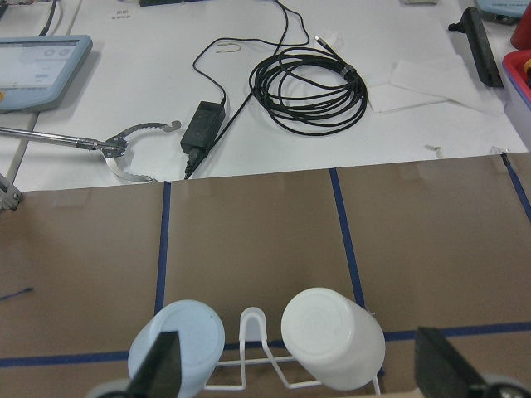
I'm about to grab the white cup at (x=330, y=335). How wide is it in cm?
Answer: 6.2cm
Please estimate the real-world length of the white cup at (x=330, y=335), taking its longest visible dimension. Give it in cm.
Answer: 9.3cm
